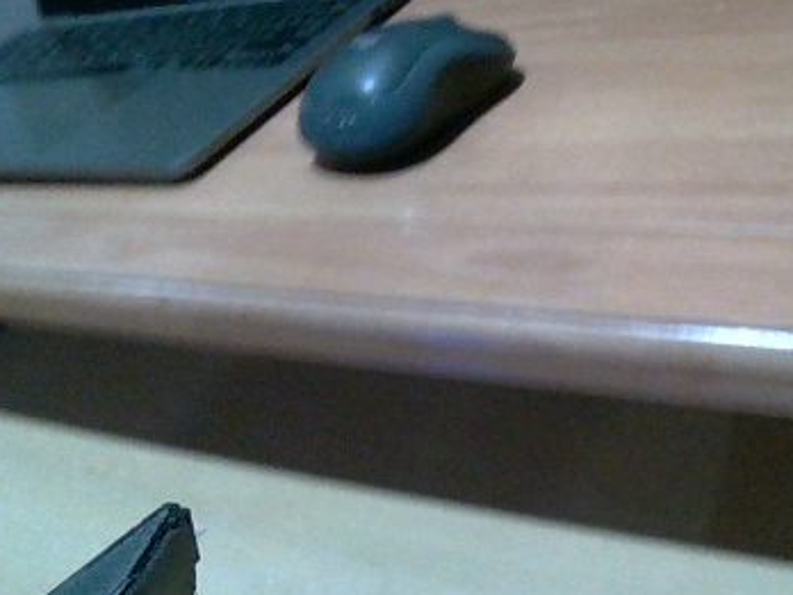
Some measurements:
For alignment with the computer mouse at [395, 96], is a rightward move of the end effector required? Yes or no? No
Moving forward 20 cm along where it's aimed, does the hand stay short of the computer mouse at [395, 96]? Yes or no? Yes
